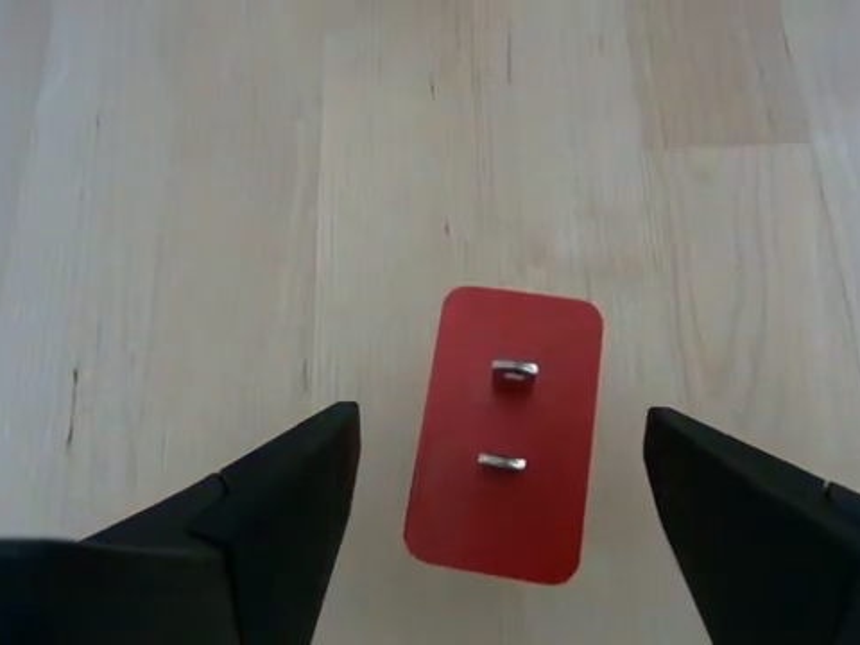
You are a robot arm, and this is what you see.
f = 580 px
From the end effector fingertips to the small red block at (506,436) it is 1.7 cm.
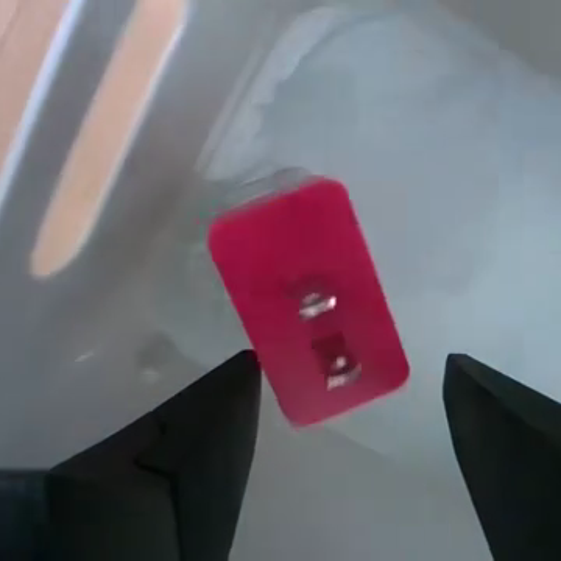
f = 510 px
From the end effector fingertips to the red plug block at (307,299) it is 2.1 cm.
